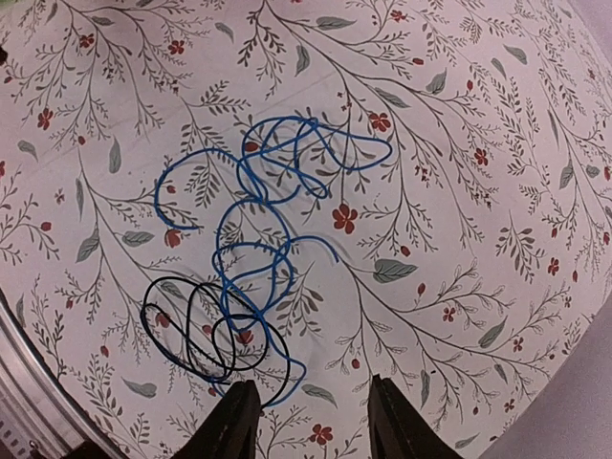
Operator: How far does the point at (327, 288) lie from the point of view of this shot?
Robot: About 8.5 in.
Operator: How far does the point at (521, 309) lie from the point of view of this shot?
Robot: About 9.2 in.
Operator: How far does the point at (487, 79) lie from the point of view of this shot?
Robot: About 9.4 in.
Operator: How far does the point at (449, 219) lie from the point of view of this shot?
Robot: About 9.0 in.
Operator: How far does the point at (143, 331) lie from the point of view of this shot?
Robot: About 7.8 in.
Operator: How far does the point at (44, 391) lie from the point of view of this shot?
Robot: About 7.2 in.
